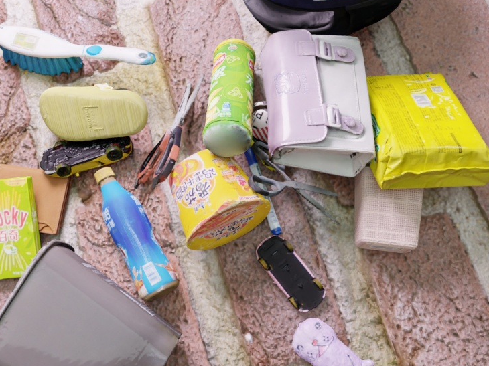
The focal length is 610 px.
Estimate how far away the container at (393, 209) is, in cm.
90.5
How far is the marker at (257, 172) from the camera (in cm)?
97.3
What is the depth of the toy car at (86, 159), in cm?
101.4
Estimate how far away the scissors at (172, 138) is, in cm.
98.7
